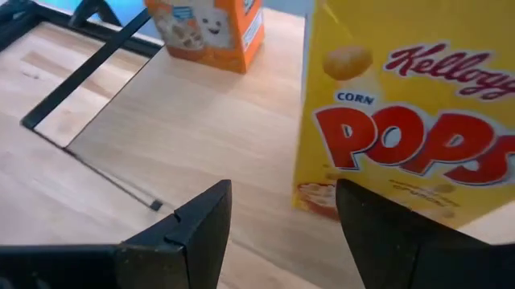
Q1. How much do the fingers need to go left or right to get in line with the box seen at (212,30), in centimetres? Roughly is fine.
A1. Approximately 5cm left.

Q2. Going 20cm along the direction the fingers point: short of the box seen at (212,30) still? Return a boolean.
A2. false

